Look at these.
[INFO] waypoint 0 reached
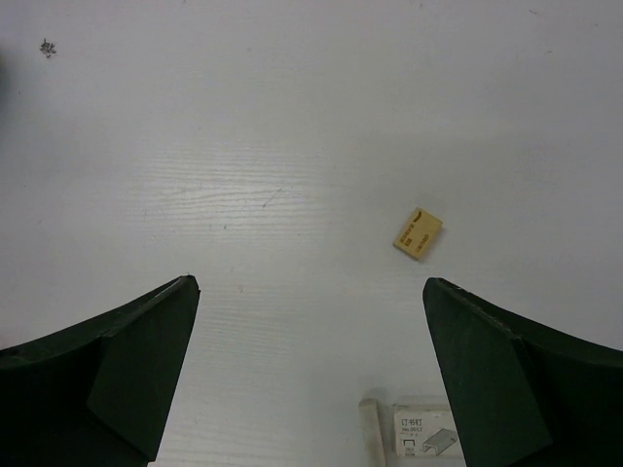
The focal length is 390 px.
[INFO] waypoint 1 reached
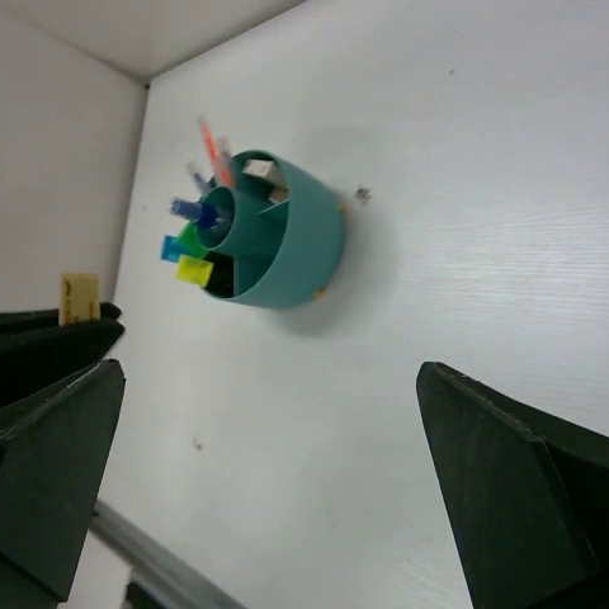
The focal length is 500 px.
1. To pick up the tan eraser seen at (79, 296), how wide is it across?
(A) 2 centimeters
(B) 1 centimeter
A
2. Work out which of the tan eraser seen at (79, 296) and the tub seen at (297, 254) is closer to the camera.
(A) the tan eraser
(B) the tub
A
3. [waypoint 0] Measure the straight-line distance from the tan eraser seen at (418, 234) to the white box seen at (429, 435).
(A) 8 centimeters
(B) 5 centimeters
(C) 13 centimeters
C
